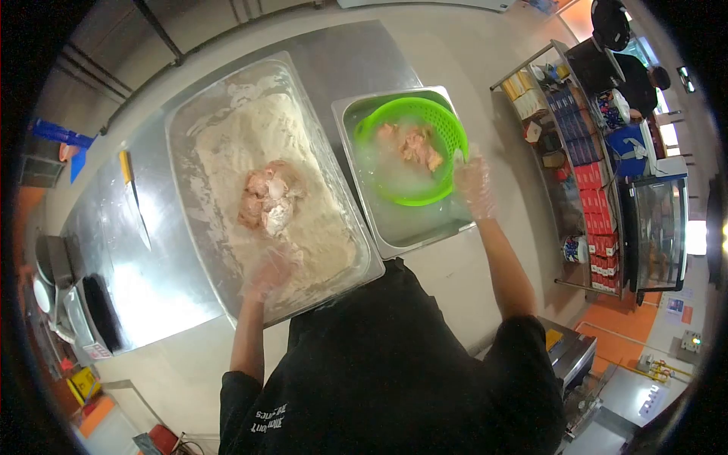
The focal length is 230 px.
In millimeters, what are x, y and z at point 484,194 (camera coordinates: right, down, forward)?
(202, -64, 373)

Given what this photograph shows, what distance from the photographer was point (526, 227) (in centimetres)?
173.8

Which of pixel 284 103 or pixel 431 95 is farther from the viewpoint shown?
pixel 284 103

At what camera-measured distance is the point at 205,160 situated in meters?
0.481

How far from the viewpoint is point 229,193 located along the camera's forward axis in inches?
19.70

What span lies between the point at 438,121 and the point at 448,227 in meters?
0.242

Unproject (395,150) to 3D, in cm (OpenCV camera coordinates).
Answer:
(5.5, -17.2, 47.5)

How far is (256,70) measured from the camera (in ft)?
1.234

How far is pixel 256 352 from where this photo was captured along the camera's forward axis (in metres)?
0.334

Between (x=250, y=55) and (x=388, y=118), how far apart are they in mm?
506

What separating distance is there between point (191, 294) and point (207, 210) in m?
0.248

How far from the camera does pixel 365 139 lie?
46.2cm

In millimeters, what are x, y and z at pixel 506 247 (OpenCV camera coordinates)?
(244, 29, 361)

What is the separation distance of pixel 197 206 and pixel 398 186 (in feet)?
1.425

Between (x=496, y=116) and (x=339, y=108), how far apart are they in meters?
1.674

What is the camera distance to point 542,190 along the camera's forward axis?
1.510 m

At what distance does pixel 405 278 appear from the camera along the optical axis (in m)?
0.452

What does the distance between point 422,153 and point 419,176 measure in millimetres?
54

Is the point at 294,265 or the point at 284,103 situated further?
the point at 284,103

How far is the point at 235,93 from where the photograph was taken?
414 mm
